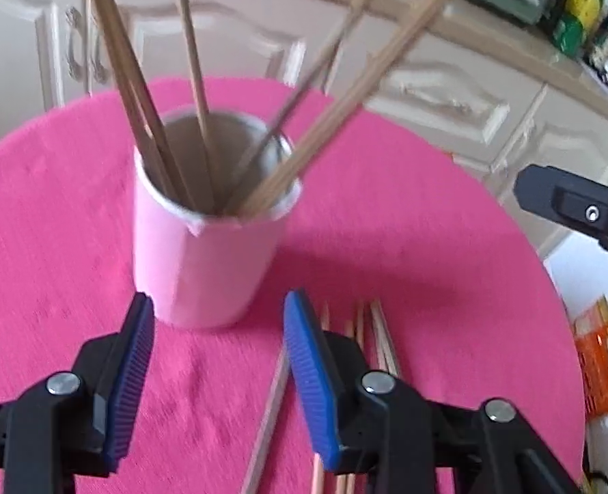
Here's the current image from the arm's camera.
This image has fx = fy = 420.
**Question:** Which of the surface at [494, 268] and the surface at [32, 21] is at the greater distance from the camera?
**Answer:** the surface at [32, 21]

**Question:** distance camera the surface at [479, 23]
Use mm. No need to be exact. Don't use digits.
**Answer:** six hundred one millimetres

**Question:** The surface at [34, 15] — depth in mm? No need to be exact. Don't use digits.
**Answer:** four hundred ninety-nine millimetres

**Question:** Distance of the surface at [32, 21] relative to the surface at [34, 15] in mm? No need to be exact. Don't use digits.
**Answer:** thirteen millimetres

